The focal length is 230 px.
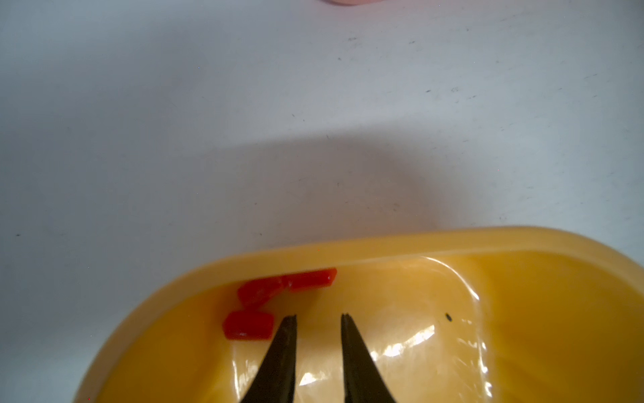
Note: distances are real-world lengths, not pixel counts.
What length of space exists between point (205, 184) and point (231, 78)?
0.055 metres

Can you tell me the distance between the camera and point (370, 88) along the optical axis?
12.0 cm

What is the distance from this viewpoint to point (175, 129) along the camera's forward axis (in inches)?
4.73

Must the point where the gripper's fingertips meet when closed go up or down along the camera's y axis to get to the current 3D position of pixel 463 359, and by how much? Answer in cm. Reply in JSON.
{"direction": "down", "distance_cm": 2.6}

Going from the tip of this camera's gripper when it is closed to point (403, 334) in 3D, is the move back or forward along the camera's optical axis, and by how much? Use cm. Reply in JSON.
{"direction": "forward", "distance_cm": 1.9}

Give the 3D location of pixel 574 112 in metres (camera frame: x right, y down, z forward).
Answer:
(0.136, -0.042, 0.120)

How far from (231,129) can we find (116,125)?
0.062 metres

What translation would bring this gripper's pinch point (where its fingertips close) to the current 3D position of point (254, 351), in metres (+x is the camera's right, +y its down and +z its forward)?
(-0.033, 0.022, 0.018)

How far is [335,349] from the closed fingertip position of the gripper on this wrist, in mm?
30

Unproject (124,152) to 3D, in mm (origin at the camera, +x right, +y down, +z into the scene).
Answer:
(-103, -22, 120)

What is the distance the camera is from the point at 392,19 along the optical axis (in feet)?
0.399

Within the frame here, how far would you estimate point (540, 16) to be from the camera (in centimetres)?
12.2

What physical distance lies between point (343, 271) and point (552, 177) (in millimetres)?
120

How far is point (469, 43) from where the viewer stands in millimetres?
121

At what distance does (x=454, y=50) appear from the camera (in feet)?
0.397

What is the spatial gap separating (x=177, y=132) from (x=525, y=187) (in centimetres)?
18.6

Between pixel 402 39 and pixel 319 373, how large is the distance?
169 mm

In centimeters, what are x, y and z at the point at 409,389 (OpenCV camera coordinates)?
(4.6, 9.0, 11.3)

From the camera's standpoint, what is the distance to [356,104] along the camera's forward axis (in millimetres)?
119

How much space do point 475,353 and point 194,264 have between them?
15.0 centimetres

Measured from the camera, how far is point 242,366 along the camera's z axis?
11.3 centimetres

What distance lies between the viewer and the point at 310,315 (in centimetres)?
11.4
